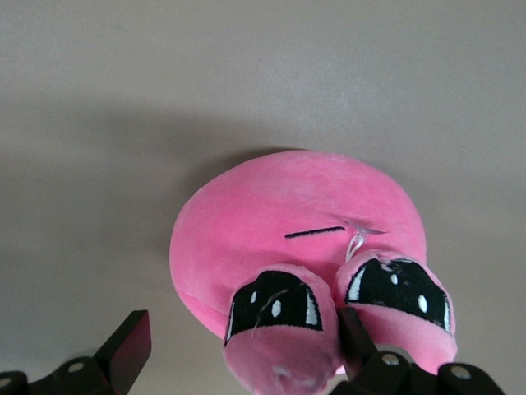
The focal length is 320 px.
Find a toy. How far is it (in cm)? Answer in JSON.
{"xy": [298, 234], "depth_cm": 17.5}
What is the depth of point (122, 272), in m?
0.313
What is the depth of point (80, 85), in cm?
26.5
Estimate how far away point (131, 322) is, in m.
0.135
